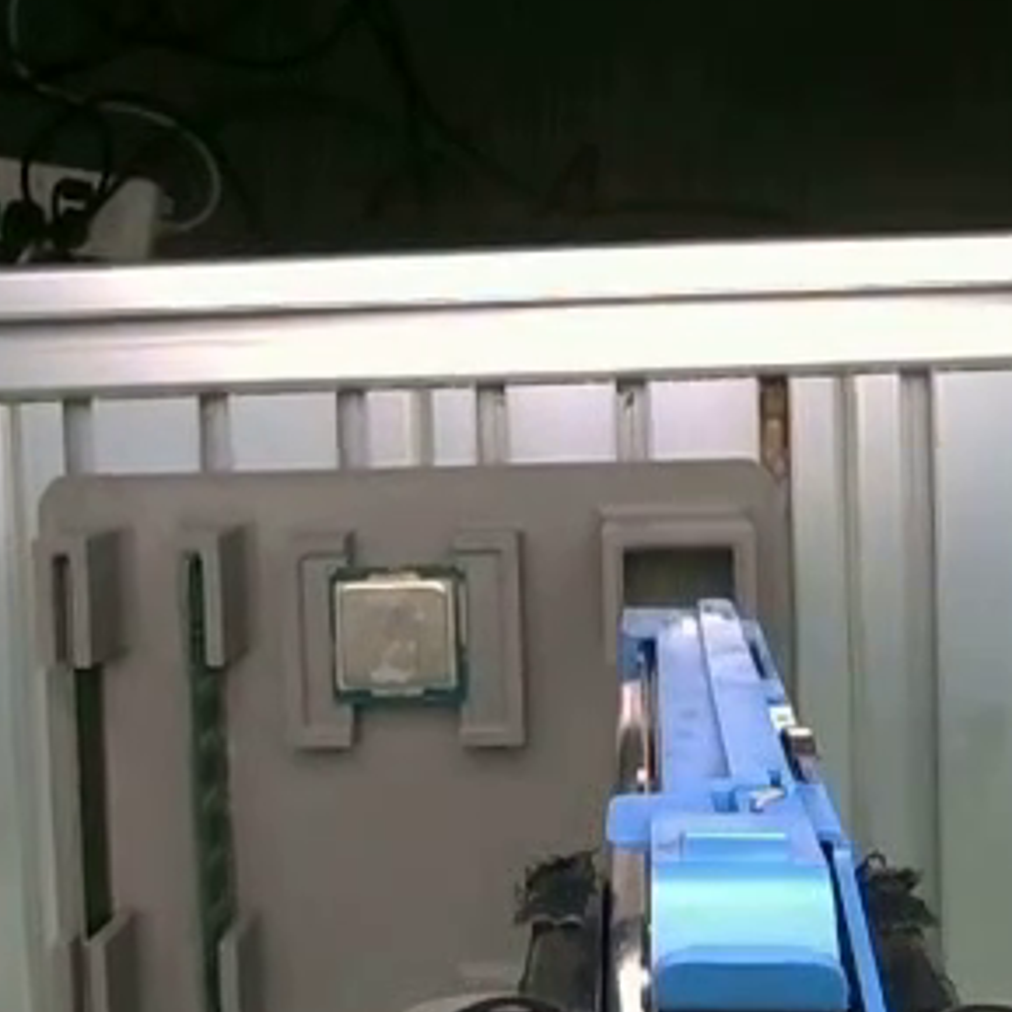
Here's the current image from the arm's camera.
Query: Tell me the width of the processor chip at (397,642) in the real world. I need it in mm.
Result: about 34 mm
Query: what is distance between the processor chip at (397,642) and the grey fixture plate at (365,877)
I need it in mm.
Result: about 71 mm
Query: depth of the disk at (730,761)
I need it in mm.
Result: about 160 mm
